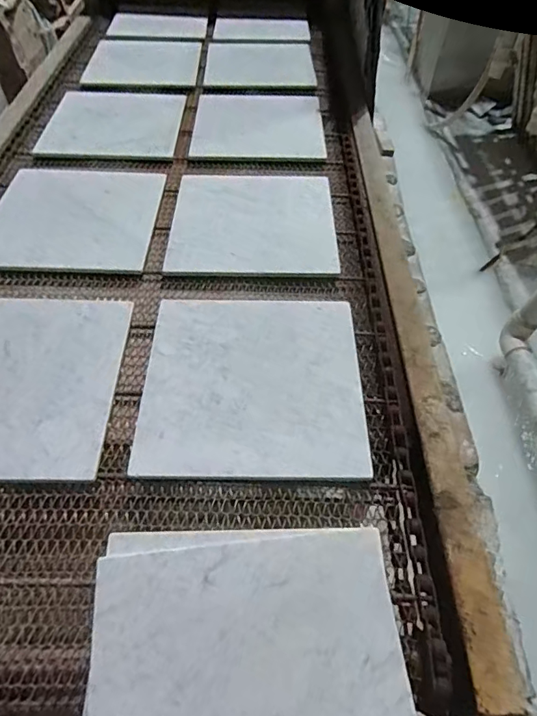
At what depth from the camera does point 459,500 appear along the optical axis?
0.585 m

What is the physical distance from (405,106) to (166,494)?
256.5cm

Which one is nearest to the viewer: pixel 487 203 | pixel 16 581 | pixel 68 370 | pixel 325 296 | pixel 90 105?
pixel 16 581

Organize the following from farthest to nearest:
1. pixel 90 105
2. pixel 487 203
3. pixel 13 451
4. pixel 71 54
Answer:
pixel 487 203, pixel 71 54, pixel 90 105, pixel 13 451

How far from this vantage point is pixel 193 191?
97.0 centimetres

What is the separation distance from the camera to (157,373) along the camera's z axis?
27.14 inches

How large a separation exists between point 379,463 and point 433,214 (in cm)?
181.4

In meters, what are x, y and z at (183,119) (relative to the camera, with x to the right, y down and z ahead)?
(-0.201, -0.560, 1.148)

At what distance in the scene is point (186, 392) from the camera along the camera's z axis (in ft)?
2.192

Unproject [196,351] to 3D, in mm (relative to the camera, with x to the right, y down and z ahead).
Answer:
(-105, -9, 715)

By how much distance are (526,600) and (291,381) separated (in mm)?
1060

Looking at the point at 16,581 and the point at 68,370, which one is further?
the point at 68,370

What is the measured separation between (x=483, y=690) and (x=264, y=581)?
0.233m

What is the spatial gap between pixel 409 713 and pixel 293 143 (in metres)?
1.037

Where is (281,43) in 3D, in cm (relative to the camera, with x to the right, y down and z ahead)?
(4.0, -94.1, 145.8)

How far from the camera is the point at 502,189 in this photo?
7.336 ft

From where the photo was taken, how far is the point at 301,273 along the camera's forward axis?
2.707ft

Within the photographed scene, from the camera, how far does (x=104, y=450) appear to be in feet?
2.063

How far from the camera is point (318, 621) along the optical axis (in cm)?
49.1

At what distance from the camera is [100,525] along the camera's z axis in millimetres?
578

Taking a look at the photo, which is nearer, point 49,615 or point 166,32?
point 49,615

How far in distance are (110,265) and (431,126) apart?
232.0cm

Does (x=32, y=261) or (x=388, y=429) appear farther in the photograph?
(x=32, y=261)
